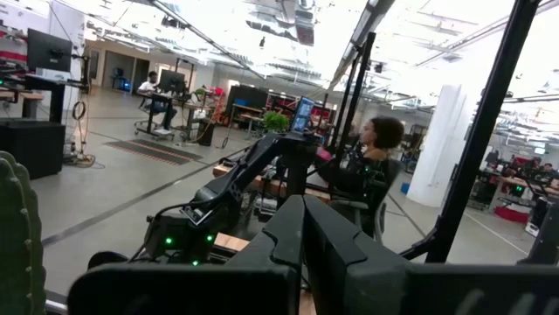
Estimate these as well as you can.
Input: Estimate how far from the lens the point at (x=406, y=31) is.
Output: 4.34m
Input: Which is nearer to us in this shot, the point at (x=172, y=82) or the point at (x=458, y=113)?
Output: the point at (x=458, y=113)
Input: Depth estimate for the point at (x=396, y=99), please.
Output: 5.28m
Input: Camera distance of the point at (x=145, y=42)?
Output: 5.52m
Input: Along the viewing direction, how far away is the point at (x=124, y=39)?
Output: 5.45m
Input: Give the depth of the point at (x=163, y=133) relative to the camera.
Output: 5.55m
